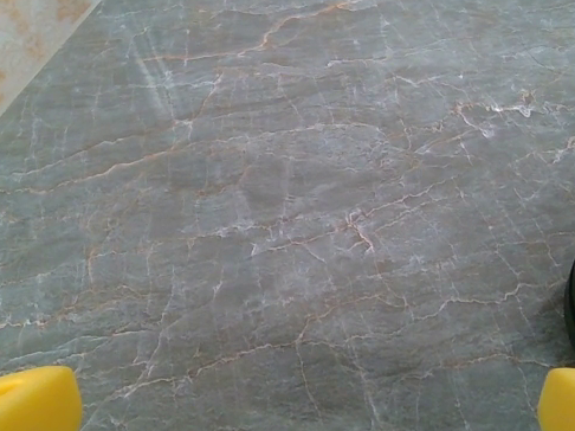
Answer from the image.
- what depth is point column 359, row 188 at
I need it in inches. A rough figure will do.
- 8 inches.
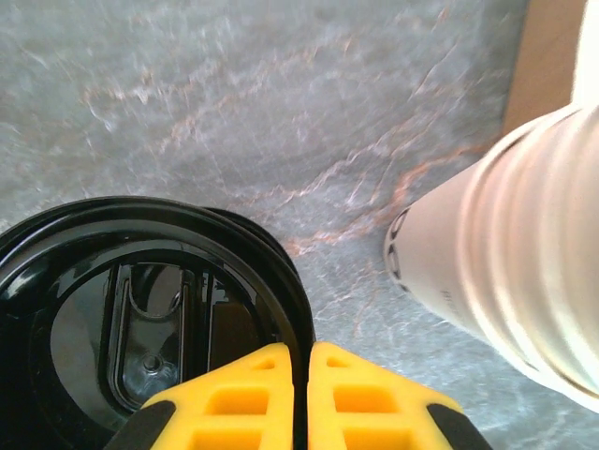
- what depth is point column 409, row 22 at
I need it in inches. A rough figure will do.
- 9 inches.
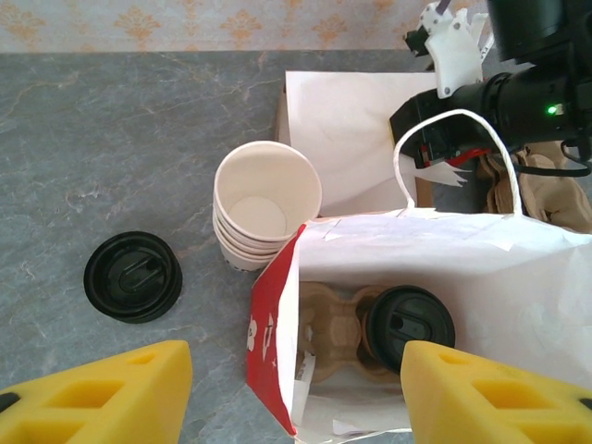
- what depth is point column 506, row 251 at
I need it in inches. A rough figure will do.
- 11 inches.
